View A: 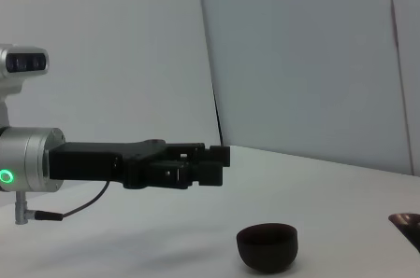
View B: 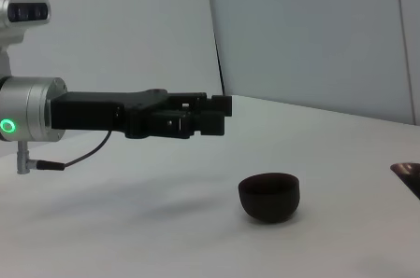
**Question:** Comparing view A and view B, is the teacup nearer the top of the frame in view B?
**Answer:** Yes.

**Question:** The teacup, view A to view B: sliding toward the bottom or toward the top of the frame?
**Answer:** Toward the top.

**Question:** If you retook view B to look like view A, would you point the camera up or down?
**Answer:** Up.

